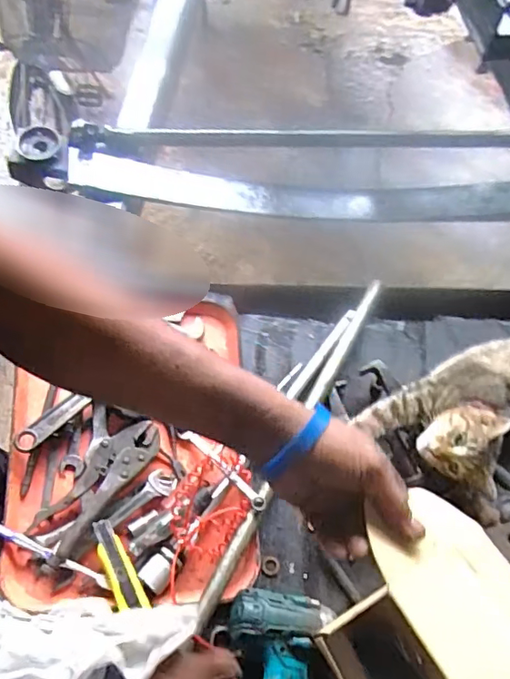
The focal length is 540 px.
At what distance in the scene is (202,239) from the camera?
1.706m

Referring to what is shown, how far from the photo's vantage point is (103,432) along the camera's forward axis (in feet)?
2.171

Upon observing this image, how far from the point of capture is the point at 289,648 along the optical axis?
1.814 feet

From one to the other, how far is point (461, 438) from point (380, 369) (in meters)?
0.148

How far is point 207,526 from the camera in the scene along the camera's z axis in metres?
0.625

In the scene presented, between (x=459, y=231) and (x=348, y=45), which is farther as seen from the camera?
(x=348, y=45)

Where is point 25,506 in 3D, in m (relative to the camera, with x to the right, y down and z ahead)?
(-0.274, 0.199, 0.606)

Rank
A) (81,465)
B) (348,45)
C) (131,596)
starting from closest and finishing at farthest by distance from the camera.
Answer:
1. (131,596)
2. (81,465)
3. (348,45)

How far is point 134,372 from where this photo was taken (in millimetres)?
368

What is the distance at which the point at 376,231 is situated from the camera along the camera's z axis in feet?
5.313

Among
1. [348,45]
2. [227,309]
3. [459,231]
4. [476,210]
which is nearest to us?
[227,309]

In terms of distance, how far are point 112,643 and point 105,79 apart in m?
1.904

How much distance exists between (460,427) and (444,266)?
1144 mm

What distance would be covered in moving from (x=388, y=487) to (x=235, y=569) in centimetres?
31.2

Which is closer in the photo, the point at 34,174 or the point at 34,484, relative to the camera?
the point at 34,484

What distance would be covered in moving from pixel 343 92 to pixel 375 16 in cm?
34.5

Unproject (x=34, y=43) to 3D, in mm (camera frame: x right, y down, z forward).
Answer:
(-489, -643, 1232)

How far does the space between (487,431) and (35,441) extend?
533 mm

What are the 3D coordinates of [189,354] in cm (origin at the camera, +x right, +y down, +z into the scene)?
(-4.7, 1.2, 37.5)

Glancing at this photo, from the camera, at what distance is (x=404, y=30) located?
2.224 meters

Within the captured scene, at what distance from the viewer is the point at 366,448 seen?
38.4 cm

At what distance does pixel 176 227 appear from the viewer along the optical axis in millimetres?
1697

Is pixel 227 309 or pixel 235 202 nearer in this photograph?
pixel 227 309
